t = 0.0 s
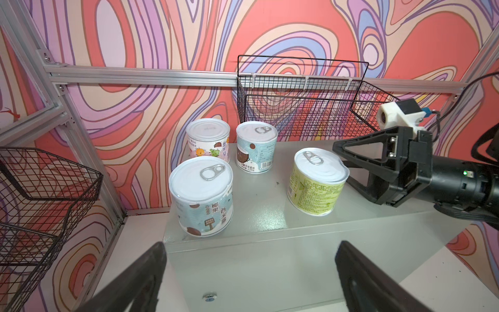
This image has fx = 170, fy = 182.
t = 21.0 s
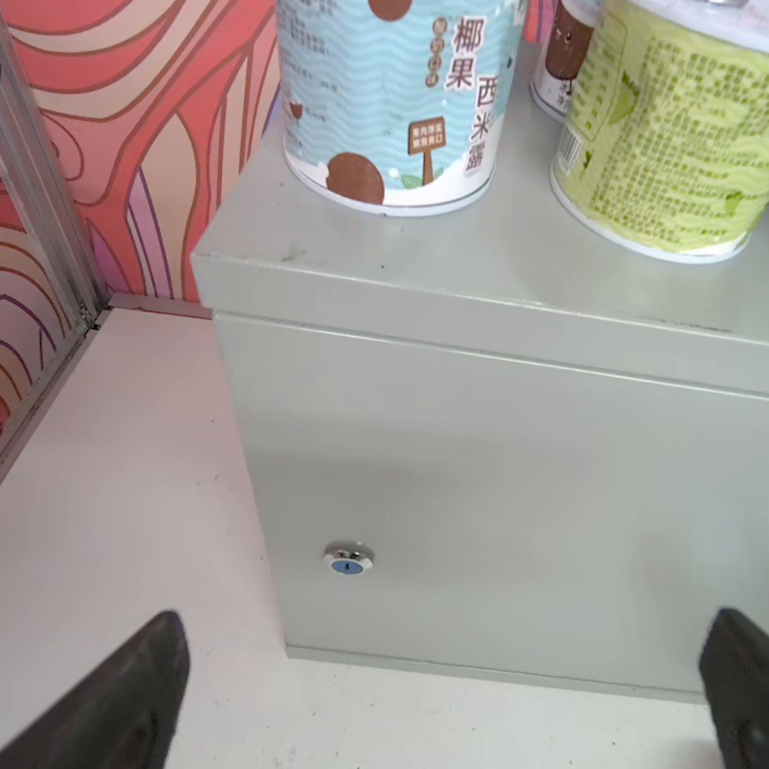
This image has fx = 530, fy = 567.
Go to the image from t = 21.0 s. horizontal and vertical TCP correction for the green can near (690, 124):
right 0.069 m / up 0.073 m
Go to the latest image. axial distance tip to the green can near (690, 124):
0.092 m
